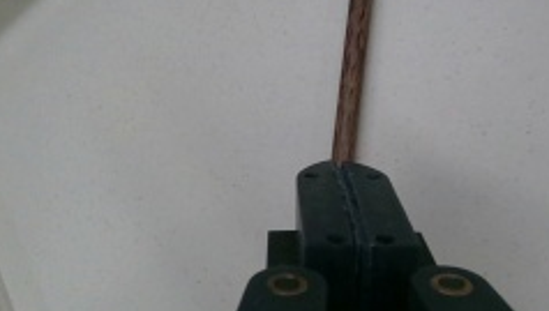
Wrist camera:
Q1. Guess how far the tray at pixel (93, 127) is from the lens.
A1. 16.6 centimeters

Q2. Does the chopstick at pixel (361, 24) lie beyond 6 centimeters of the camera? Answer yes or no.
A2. yes

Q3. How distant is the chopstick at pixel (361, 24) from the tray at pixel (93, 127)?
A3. 9.1 centimeters

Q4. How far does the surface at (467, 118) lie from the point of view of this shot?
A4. 12.1 centimeters

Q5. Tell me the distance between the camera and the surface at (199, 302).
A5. 13.3 centimeters

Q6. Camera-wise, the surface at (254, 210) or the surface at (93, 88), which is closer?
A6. the surface at (254, 210)

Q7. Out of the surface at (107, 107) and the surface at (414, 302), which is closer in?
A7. the surface at (414, 302)

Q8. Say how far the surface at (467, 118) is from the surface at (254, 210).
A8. 5.9 centimeters

